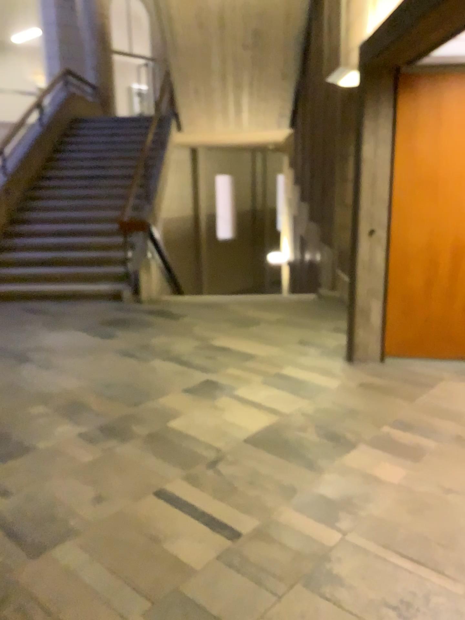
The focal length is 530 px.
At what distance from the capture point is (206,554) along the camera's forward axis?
6.48ft

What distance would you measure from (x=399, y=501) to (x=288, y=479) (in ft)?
1.63

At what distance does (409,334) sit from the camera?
12.8 ft

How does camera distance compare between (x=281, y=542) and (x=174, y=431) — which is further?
(x=174, y=431)

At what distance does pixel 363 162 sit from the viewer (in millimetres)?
3662

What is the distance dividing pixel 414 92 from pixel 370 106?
29 centimetres

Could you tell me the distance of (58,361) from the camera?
4.09 meters

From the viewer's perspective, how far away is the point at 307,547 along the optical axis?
6.59ft

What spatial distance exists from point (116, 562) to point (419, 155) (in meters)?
3.07

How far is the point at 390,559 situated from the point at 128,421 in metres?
1.64

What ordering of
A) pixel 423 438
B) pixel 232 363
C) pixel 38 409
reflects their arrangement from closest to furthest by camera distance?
1. pixel 423 438
2. pixel 38 409
3. pixel 232 363

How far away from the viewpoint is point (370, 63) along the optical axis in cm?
322

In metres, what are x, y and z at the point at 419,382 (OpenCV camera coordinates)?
(1.27, 0.54, 3.57)

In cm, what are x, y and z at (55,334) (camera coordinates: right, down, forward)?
(-159, 28, 477)

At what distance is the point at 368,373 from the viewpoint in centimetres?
376

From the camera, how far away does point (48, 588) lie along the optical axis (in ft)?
5.98

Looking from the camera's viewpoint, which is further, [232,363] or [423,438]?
[232,363]

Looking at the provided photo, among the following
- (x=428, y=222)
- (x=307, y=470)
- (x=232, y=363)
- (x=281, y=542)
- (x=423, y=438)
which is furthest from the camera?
(x=232, y=363)

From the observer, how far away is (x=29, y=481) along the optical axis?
2.45 m

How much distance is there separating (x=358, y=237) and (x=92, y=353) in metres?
2.26

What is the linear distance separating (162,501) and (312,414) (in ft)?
3.76

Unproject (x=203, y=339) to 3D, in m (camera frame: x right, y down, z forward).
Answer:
(-0.25, 0.32, 4.62)

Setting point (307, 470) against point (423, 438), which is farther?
point (423, 438)
